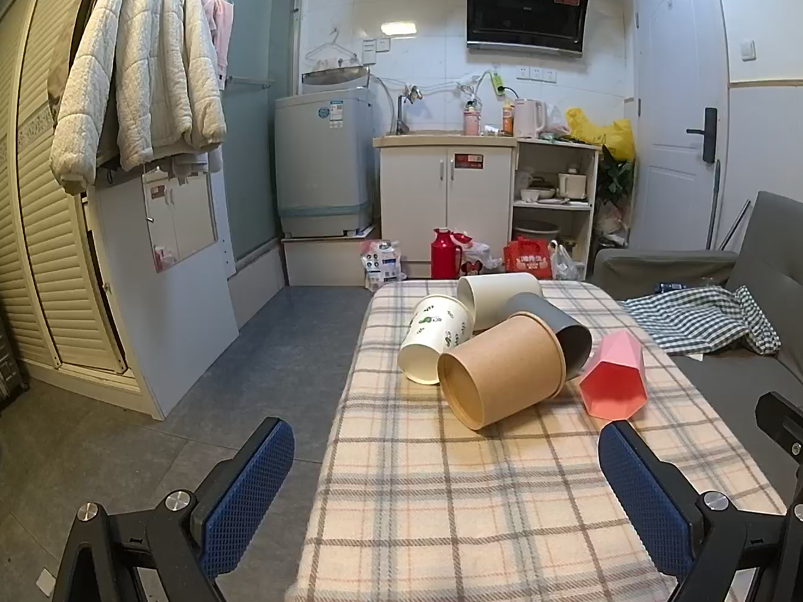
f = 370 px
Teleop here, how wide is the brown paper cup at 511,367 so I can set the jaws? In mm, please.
74mm
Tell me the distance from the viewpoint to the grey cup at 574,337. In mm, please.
383mm
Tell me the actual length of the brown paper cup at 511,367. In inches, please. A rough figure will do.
5in
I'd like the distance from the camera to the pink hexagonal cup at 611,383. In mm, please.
323mm
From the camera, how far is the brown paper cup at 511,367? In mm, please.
300mm
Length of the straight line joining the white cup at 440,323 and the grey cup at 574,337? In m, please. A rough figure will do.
0.14m
